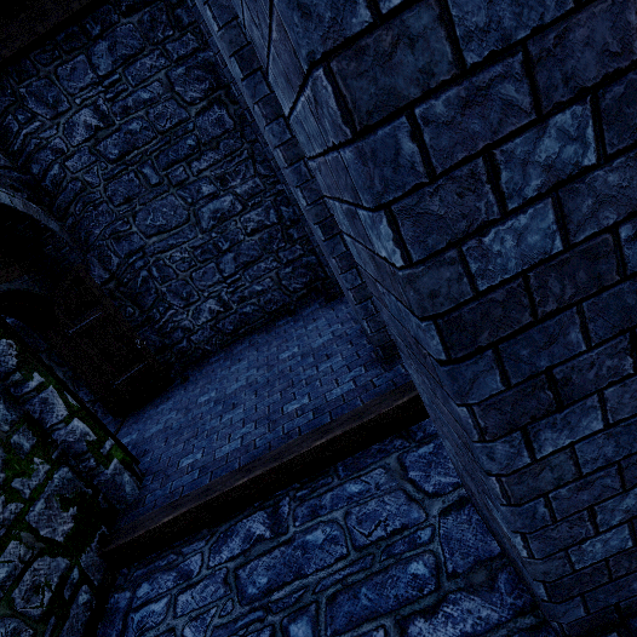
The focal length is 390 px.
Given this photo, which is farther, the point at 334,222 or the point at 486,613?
the point at 334,222

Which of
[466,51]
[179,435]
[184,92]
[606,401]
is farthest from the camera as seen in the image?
[184,92]

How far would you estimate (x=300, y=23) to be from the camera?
948 mm

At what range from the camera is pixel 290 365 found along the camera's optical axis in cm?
562

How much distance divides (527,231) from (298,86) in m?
0.82

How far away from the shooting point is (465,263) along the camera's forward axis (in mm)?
1166

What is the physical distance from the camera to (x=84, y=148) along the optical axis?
6295 mm

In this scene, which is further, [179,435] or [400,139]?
[179,435]

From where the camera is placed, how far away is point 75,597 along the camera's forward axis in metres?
3.36

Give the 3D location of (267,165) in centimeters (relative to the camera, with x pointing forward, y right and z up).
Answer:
(675, -88, 257)

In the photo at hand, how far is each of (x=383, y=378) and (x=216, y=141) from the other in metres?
4.86

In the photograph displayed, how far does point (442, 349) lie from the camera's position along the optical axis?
1.28 metres

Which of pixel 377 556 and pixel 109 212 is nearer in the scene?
pixel 377 556

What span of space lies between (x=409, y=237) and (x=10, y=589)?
409 cm

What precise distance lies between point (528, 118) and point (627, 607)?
2.35 metres

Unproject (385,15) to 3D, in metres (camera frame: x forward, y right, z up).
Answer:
(0.94, 0.15, 0.69)

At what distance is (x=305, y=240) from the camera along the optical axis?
7.25 metres

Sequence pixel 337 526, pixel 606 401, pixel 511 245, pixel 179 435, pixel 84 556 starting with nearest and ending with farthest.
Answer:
1. pixel 511 245
2. pixel 606 401
3. pixel 337 526
4. pixel 84 556
5. pixel 179 435

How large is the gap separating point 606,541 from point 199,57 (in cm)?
733

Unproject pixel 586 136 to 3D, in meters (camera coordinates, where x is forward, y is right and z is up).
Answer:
(1.09, 0.71, 0.48)

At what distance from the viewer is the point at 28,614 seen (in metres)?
2.94

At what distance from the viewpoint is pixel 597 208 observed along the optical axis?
1.17 m

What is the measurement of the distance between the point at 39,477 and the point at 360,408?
3285 millimetres
